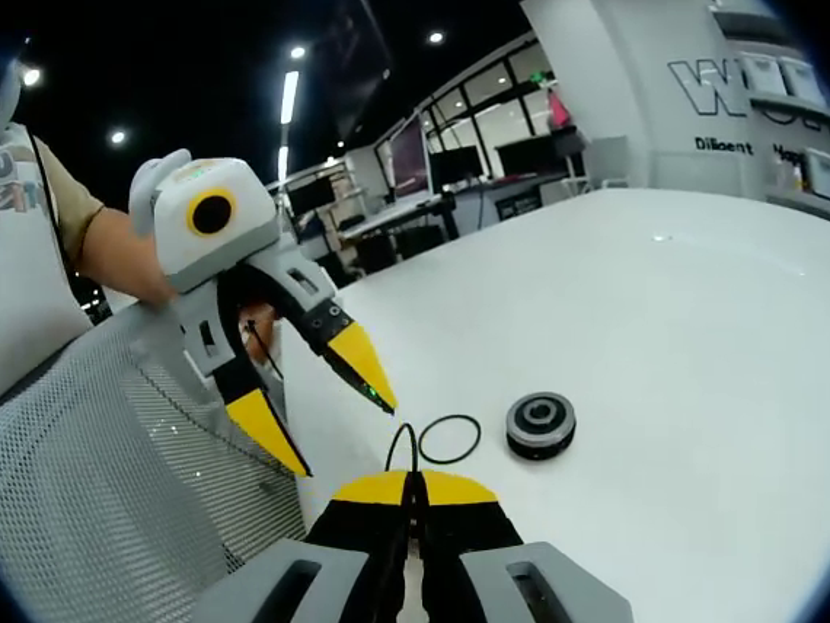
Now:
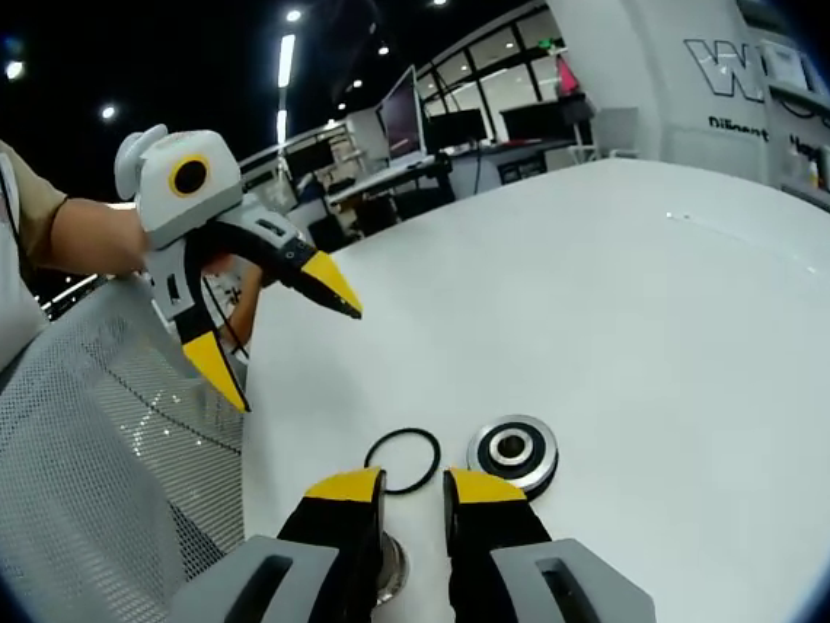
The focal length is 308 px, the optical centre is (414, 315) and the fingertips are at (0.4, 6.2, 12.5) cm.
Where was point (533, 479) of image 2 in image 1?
[555, 437]
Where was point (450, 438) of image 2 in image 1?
[487, 418]
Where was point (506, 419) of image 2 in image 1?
[534, 395]
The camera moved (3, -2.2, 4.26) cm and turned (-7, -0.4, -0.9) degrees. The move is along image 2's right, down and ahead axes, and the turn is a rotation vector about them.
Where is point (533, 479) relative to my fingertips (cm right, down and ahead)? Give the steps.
Same point in image 1: (555, 437)
Lens distortion: too large to triangulate
Estimated depth ≈ 10.9 cm
Right of the camera ≈ 5.0 cm
Down from the camera ≈ 6.9 cm
From the fingertips = (right, down, depth) - fingertips = (5.0, 6.9, 10.9) - (0.4, 6.2, 12.5) = (4.6, 0.7, -1.6) cm
Between the fingers? maybe
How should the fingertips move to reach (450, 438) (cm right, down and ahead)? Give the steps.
Same point in image 1: (487, 418)
Lens distortion: small
With the camera's turn undone = (487, 418) rotated by (7, 0.4, 0.9) degrees = (486, 379)
Parallax in y = 379 - 438 = -59 px
Pixels from centre = 379 - 315 = 64 px
Depth = (focal length · move down - pixels from centre · move ahead) / parallax = (308 · (-2.2) - 64 · 4.26) / (-59) = (-677.6 - 272.64) / (-59) = -950.24 / (-59) = 16.1 cm
Right of the camera ≈ 2.0 cm
Down from the camera ≈ 6.9 cm
From the fingertips = (right, down, depth) - fingertips = (2.0, 6.9, 16.1) - (0.4, 6.2, 12.5) = (1.6, 0.7, 3.6) cm
Between the fingers? no
